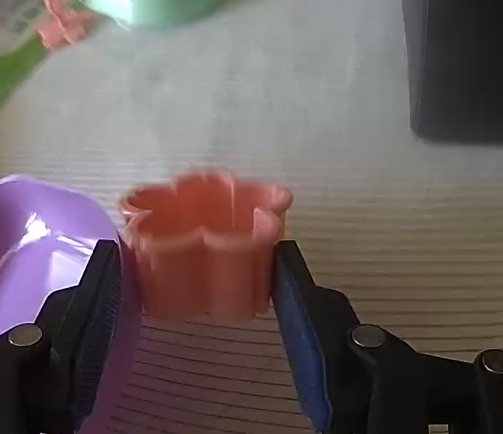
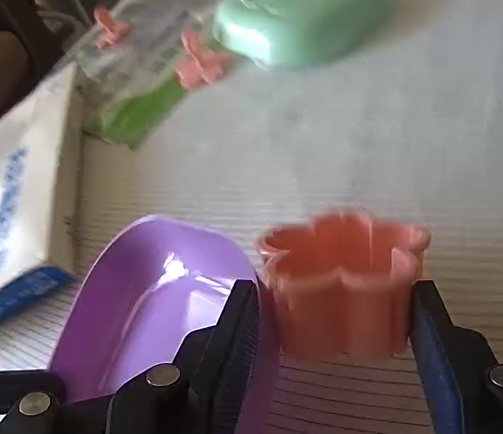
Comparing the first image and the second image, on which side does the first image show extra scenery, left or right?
Right
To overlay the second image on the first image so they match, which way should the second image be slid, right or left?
Left
